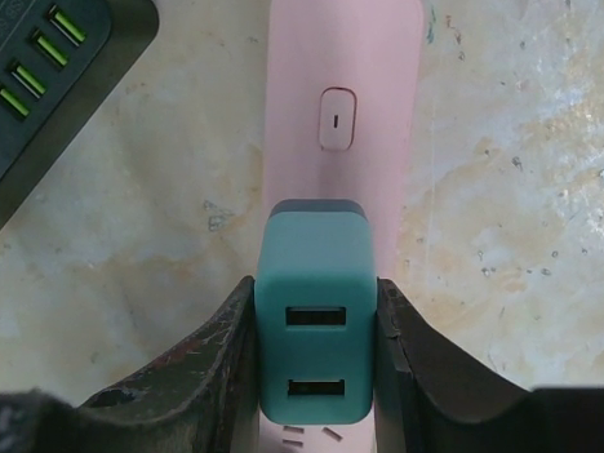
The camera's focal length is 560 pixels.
What's the depth of pixel <222, 27> in this frame?
Answer: 18.8cm
is pixel <574, 421> closer than 6cm to the camera
Write 1 for yes and 0 for no.
Answer: 1
What's the depth of pixel <191, 283> in this frame?
Answer: 22.4cm
